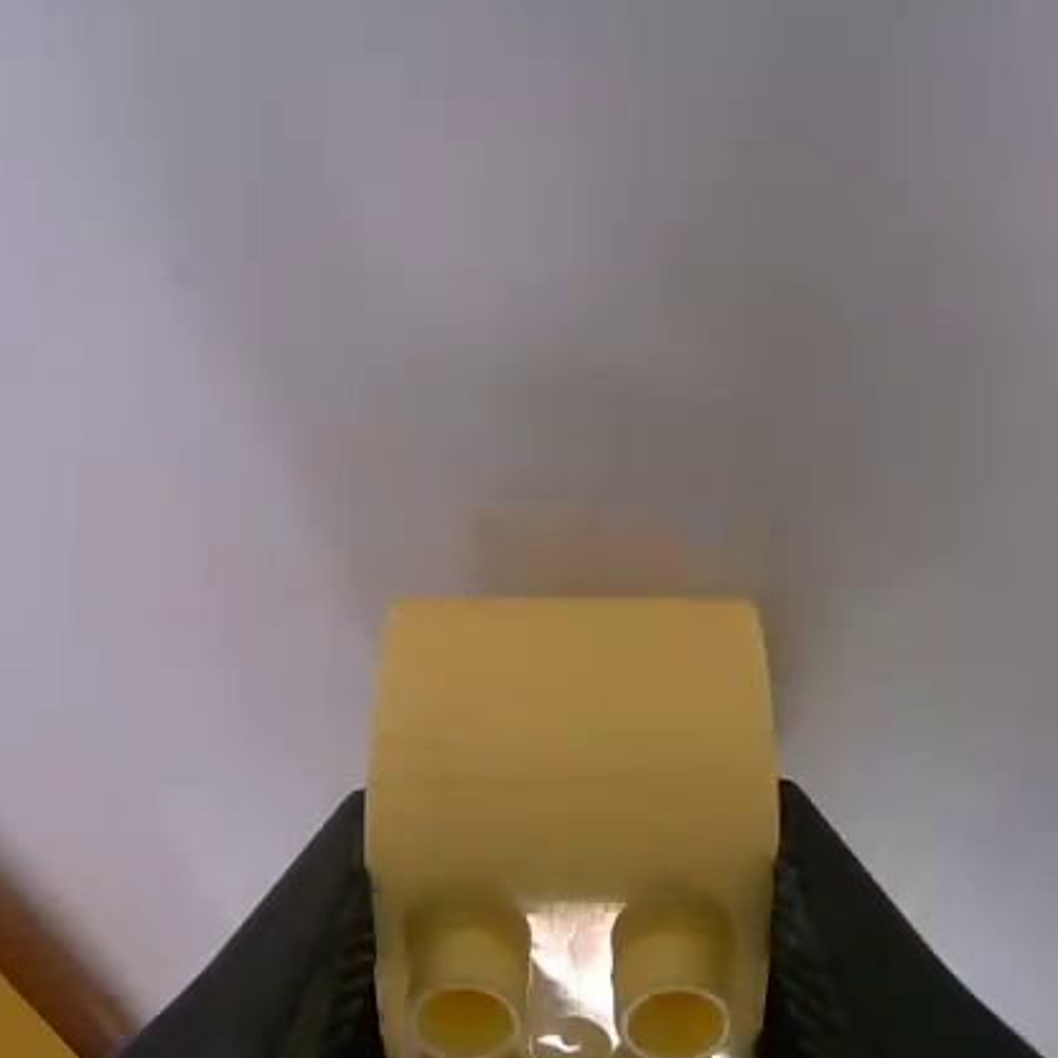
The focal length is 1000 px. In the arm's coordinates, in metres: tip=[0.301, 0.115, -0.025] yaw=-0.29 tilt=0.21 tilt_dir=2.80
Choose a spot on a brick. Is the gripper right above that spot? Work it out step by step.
Brick: at (573, 746)
Where the gripper would land: (577, 842)
Gap right in the image: about 0.001 m
Gap up in the image: about 0.020 m
Image right, in the arm's axes = (cos(yaw), sin(yaw)) = (cos(-0.29), sin(-0.29)) = (0.958, -0.286)
Image up, in the arm's axes = (-sin(yaw), cos(yaw)) = (0.286, 0.958)
Move = gap right * image right + gap up * image up = 0.001 * (0.958, -0.286) + 0.020 * (0.286, 0.958) = (0.007, 0.019) m
Target = tip + move = (0.301, 0.115) + (0.007, 0.019) = (0.308, 0.134) m
Distance to move = sqrt(0.007^2 + 0.019^2) = 0.02025 m
Lined up (within 0.02 m)? 0.02025 >= 0.02, so no
